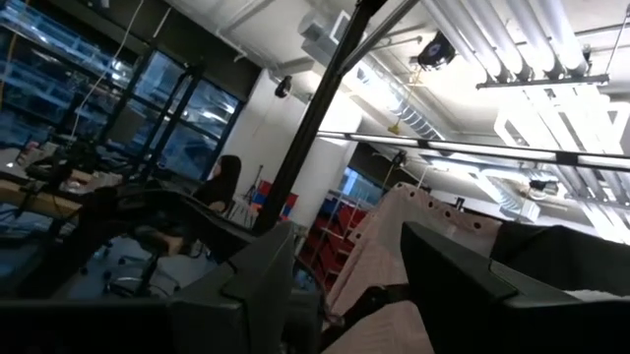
Input: how far is the surface at column 612, row 288 from the surface at column 609, row 62 in real life
Output: 135 cm
Input: From the surface at column 601, row 48, how far is the surface at column 500, row 253?
Output: Approximately 131 cm.
Input: quick check: the surface at column 612, row 288 or the surface at column 591, row 95 closer to cam?
Output: Pretty sure it's the surface at column 612, row 288.
